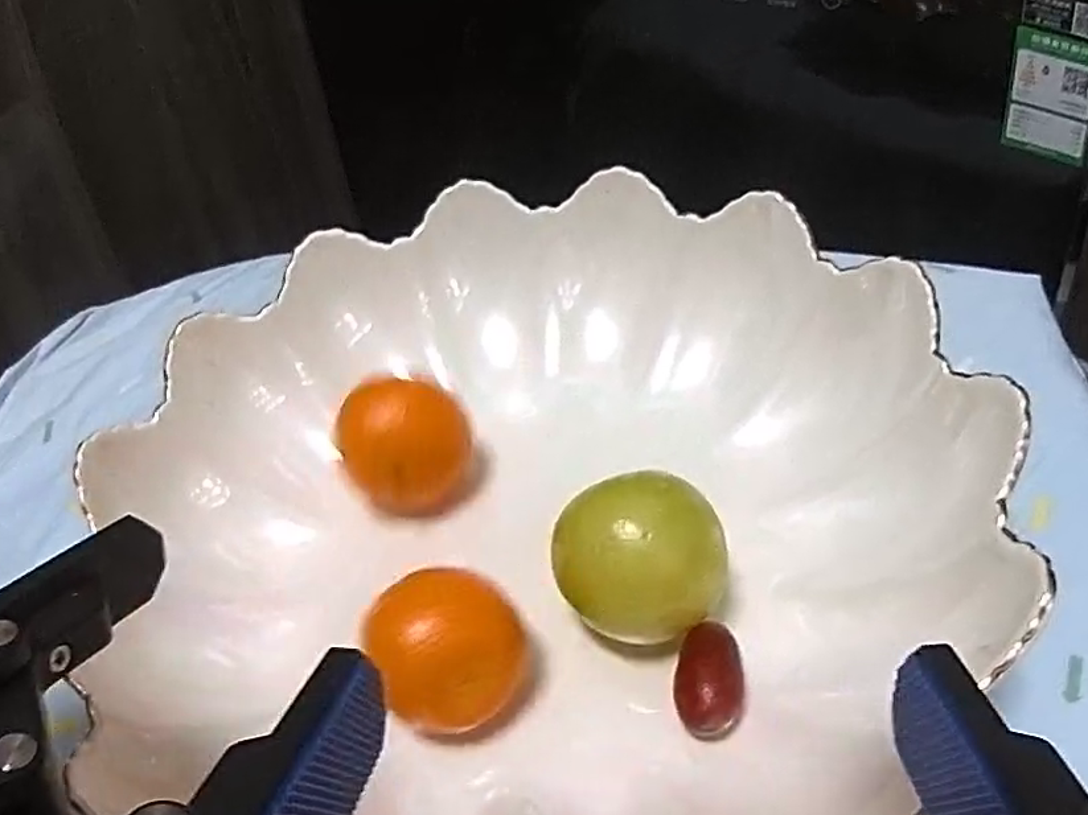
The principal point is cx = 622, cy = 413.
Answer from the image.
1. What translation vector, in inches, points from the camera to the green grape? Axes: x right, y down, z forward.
[0.0, 1.1, 8.3]
